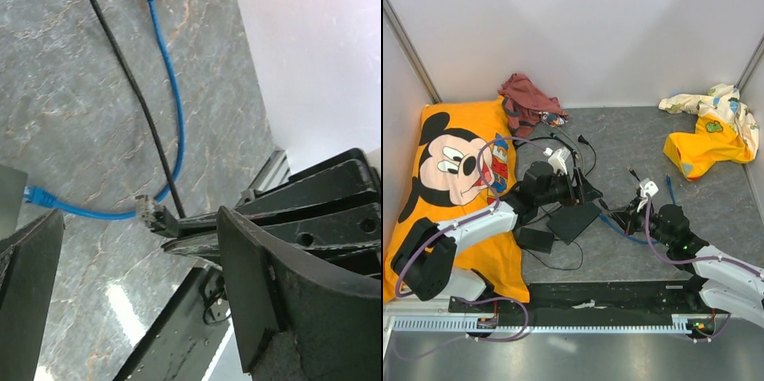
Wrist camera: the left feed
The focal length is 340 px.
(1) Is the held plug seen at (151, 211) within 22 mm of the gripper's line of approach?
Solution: yes
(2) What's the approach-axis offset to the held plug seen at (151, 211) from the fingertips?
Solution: Close to 0.4 in.
